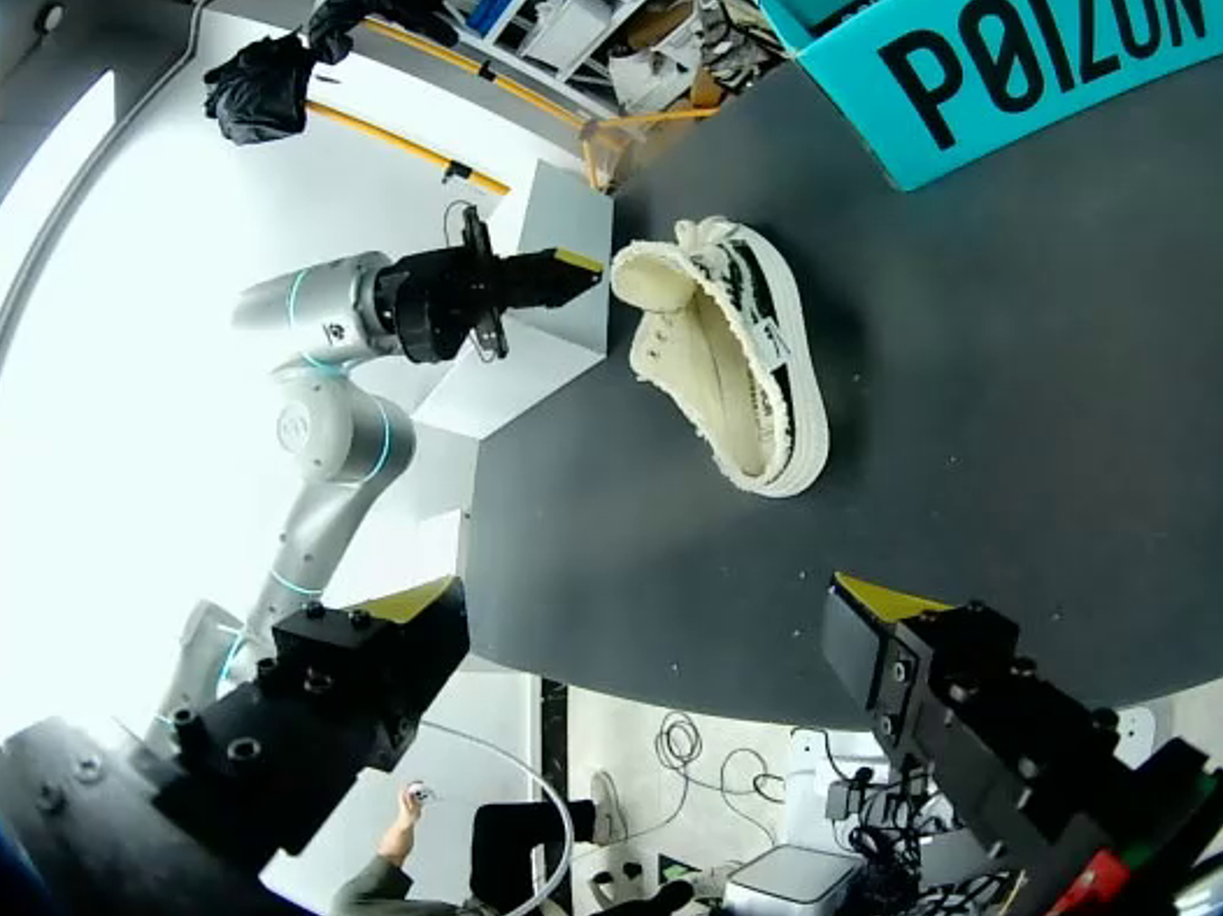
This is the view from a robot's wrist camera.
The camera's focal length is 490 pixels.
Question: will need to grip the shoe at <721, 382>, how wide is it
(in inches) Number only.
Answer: 4.9

